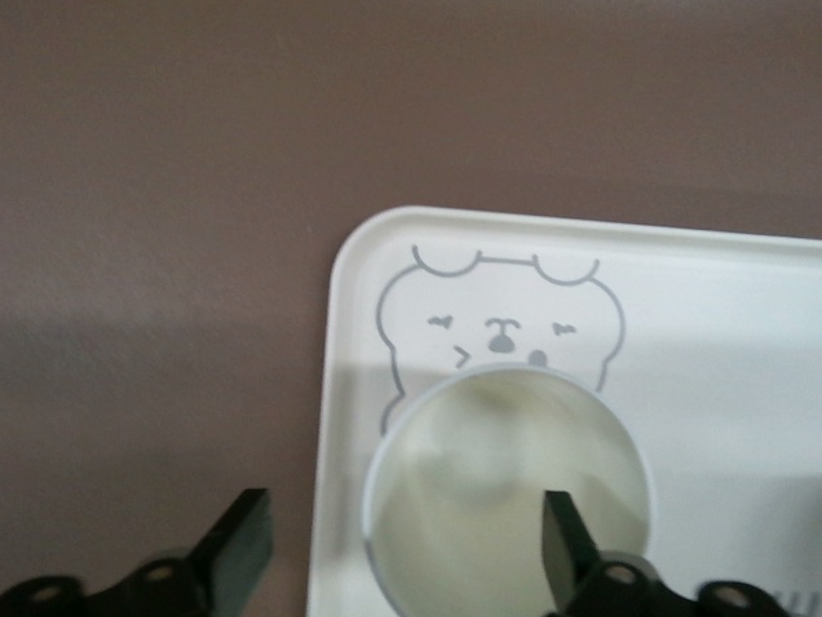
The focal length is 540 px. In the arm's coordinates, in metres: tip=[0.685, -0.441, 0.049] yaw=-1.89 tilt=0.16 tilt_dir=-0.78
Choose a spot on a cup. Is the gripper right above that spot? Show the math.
Cup: at (467, 462)
Spot straight below the gripper: (405, 525)
Error right in the picture ~ 0.024 m
Error up in the picture ~ 0.010 m
Picture right, in the arm's axes = (cos(yaw), sin(yaw)) = (cos(-1.89), sin(-1.89)) = (-0.314, -0.949)
Picture up, in the arm's axes = (-sin(yaw), cos(yaw)) = (0.949, -0.314)
Move = error right * picture right + error up * picture up = 0.024 * (-0.314, -0.949) + 0.010 * (0.949, -0.314) = (0.002, -0.026) m
Target = tip + move = (0.685, -0.441) + (0.002, -0.026) = (0.687, -0.467) m
Length of the move = sqrt(0.002**2 + (-0.026)**2) = 0.026 m
Lined up (within 0.02 m)? 0.026 >= 0.02, so no
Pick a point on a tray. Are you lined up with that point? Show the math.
Tray: at (727, 344)
Spot straight below the gripper: (405, 525)
Error right in the picture ~ 0.136 m
Error up in the picture ~ 0.054 m
Picture right, in the arm's axes = (cos(yaw), sin(yaw)) = (cos(-1.89), sin(-1.89)) = (-0.314, -0.949)
Picture up, in the arm's axes = (-sin(yaw), cos(yaw)) = (0.949, -0.314)
Move = error right * picture right + error up * picture up = 0.136 * (-0.314, -0.949) + 0.054 * (0.949, -0.314) = (0.009, -0.146) m
Target = tip + move = (0.685, -0.441) + (0.009, -0.146) = (0.694, -0.587) m
Length of the move = sqrt(0.009**2 + (-0.146)**2) = 0.146 m
Lined up (within 0.02 m)? 0.146 >= 0.02, so no
